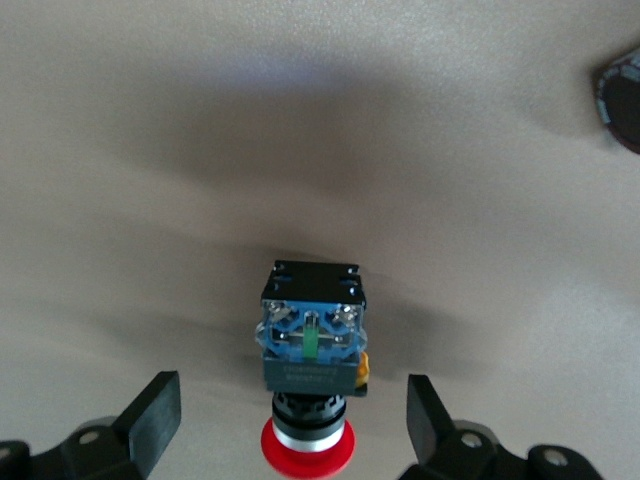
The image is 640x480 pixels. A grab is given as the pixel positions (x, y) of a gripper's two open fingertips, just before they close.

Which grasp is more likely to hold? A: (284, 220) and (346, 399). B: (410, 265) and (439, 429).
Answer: A

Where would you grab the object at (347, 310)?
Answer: [[233, 316], [394, 322]]

